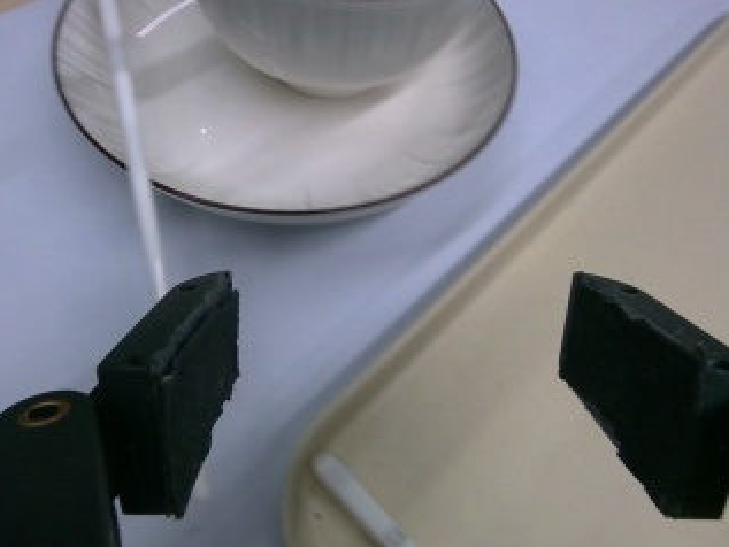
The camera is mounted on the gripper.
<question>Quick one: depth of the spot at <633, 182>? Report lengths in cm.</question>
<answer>22.1 cm</answer>
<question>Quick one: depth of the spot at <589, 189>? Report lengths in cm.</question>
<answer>21.6 cm</answer>
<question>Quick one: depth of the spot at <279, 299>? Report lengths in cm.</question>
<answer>18.4 cm</answer>
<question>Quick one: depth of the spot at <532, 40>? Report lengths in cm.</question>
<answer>26.7 cm</answer>
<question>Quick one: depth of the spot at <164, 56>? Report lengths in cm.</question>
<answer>21.8 cm</answer>
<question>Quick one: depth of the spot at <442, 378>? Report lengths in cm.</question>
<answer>17.2 cm</answer>
